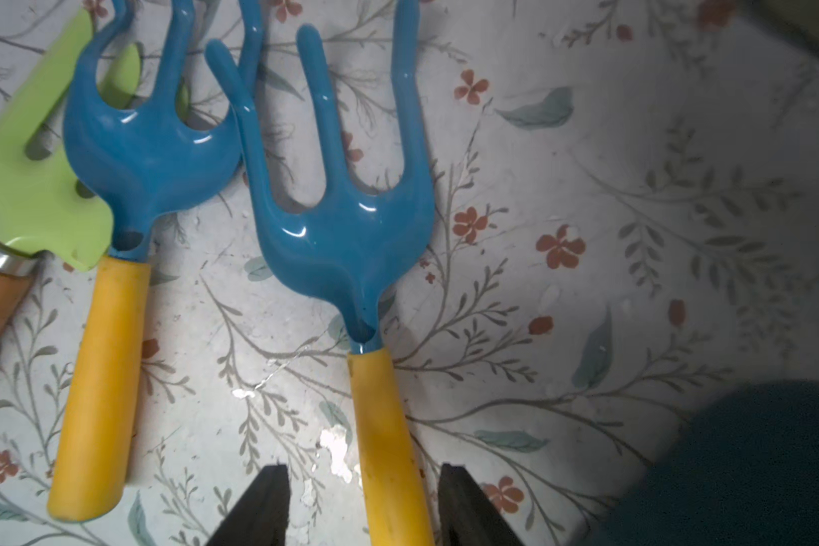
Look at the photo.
* **approx. length of the wooden handle @ column 103, row 394 (inches):** 4
